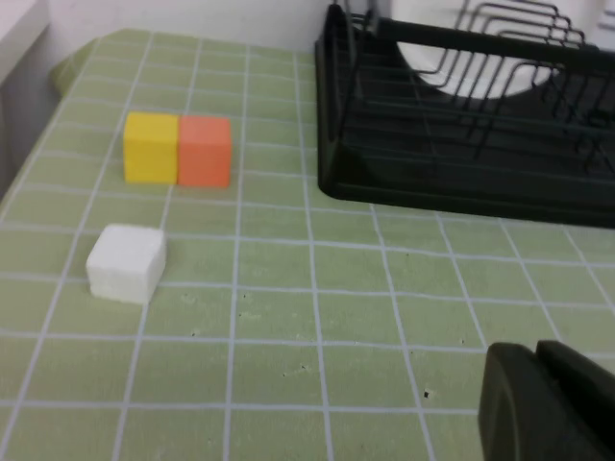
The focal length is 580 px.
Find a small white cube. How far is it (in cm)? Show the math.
Location: (127, 259)
Endpoints: (120, 301), (131, 226)
Apparent size = sqrt((131 - 120)^2 + (301 - 226)^2) = 76 px
Actual size ≈ 4.4 cm
Distance from the camera = focal length * actual size / apparent size = 580 * 4.4 / 76 = 33.6 cm
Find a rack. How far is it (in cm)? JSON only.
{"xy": [526, 156], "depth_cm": 46.6}
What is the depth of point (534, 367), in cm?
9.8
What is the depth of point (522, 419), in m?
0.084
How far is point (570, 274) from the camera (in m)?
0.401
